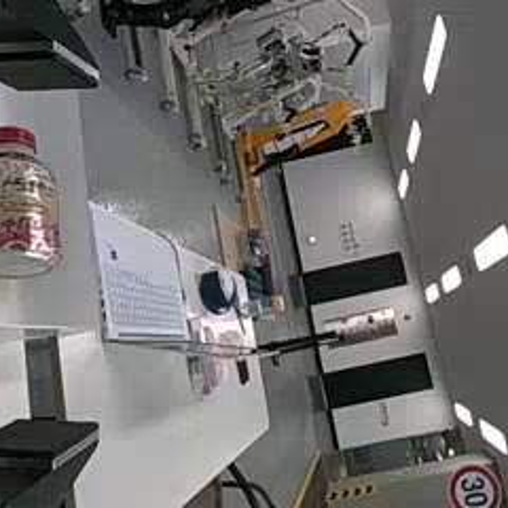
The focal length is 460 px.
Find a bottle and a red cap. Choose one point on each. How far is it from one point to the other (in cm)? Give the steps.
Bottle: at (15, 227), depth: about 38.0 cm
Red cap: at (3, 134), depth: about 41.0 cm
Gap across the image: about 9.1 cm
Depth gap = 41.0 - 38.0 = 3.0 cm
Total distance = sqrt(gap across the image^2 + depth gap^2) = sqrt(9.1^2 + 3.0^2) = 9.6 cm
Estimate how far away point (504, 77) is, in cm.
385.0
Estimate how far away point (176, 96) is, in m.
3.839
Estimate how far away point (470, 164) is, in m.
5.175
